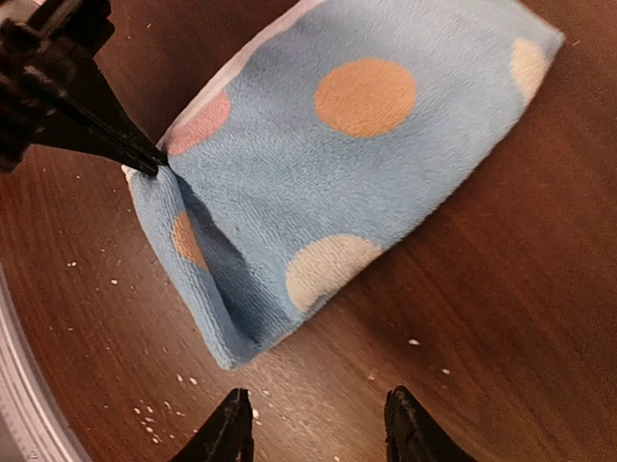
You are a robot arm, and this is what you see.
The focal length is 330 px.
Input: Would a 100 mm advance of the TCP along its approach vector fall short of the blue towel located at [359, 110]?
Output: No
Input: What left-right and up-down translation of the end effector aligns it with the blue towel, leaving depth alone? (Unit: mm)
Output: 18 mm to the right, 80 mm up
